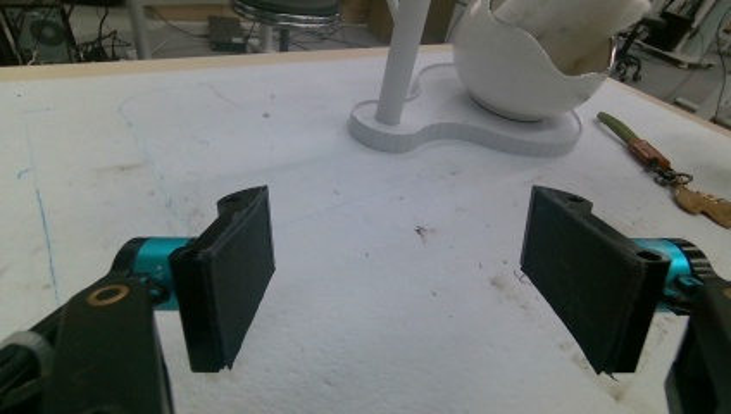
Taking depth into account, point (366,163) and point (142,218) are six inches apart.
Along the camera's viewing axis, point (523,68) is twelve inches out.
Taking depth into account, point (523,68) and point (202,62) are eleven inches apart.
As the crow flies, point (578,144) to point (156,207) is fifteen inches.
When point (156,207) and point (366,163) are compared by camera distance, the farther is point (366,163).
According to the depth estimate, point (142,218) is eight inches from the camera.
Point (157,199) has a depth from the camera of eight inches.
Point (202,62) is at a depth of fourteen inches.
